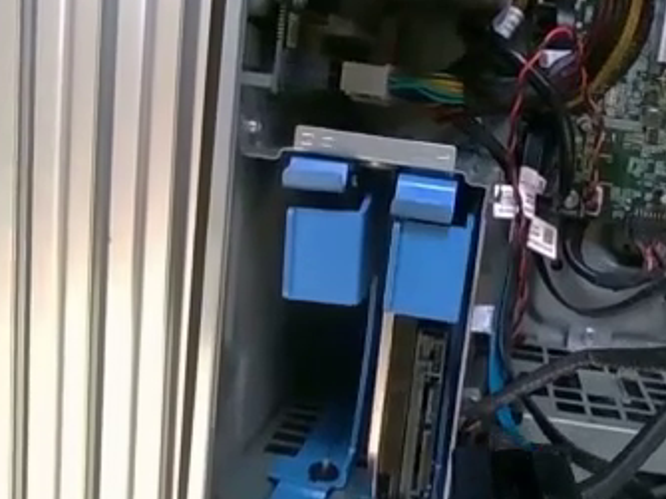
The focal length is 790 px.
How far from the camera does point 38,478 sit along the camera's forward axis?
0.430 meters

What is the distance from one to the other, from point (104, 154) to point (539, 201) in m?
0.216

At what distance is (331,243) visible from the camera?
8.62 inches

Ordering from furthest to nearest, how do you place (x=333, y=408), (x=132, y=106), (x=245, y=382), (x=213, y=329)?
(x=132, y=106) → (x=333, y=408) → (x=245, y=382) → (x=213, y=329)

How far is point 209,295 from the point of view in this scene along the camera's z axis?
21.5 cm

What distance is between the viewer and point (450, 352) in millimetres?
223

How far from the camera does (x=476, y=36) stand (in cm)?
31.9

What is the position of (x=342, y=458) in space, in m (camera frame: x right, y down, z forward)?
(0.004, 0.072, 0.275)

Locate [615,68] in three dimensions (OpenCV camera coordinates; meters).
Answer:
(0.100, -0.064, 0.267)

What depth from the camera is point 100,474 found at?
42.4cm

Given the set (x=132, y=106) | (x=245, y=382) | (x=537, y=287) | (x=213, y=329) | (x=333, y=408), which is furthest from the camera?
(x=132, y=106)

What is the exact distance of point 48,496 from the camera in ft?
1.413

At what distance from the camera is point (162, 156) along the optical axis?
1.288 ft

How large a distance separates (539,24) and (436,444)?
18.0 cm

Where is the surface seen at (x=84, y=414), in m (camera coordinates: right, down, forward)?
(-0.124, 0.084, 0.421)

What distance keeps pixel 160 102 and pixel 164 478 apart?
0.626ft

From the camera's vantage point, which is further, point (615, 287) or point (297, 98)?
point (615, 287)

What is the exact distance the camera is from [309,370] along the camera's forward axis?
35.5 cm

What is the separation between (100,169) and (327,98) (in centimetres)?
19.1

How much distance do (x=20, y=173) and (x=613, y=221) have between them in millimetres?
285

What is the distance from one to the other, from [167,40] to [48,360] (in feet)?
0.561

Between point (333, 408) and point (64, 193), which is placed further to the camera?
point (64, 193)
